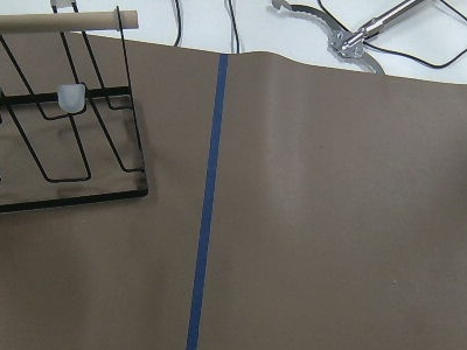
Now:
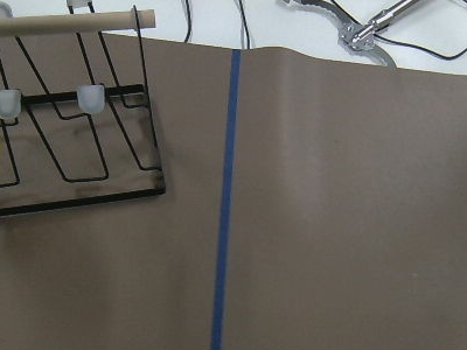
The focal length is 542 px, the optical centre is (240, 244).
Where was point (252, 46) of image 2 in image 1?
[242, 50]
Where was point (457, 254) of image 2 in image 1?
[438, 262]
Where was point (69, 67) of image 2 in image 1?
[54, 68]
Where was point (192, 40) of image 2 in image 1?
[181, 44]
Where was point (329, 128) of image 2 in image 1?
[314, 134]
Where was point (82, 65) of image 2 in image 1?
[67, 67]
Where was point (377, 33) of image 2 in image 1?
[367, 40]
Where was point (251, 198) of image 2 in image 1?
[233, 202]
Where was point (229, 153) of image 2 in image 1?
[212, 156]
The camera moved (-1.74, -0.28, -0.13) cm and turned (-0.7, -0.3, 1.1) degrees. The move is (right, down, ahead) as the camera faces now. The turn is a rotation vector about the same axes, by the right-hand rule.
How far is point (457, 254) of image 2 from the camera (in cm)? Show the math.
Match in image 1: (438, 262)
Lens distortion: small
Corrected for the turn = (438, 262) rotated by (0.7, 0.3, -1.1) degrees = (441, 252)
Shift in x = 441 − 457 = -16 px
Pixels from centre = 441 − 240 = 201 px
Depth = (focal length × move right − pixels from centre × move ahead) / shift = (542 × (-1.74) − 201 × (-0.13)) / (-16) = (-943.08 − (-26.13)) / (-16) = -916.95 / (-16) = 57.3 cm
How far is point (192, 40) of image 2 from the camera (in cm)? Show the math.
Match in image 1: (181, 44)
Lens distortion: small
Corrected for the turn = (181, 44) rotated by (0.7, 0.3, -1.1) degrees = (180, 38)
Shift in x = 180 − 192 = -12 px
Pixels from centre = 180 − 240 = -60 px
Depth = (focal length × move right − pixels from centre × move ahead) / shift = (542 × (-1.74) − (-60) × (-0.13)) / (-12) = (-943.08 − 7.8) / (-12) = -950.88 / (-12) = 79.2 cm
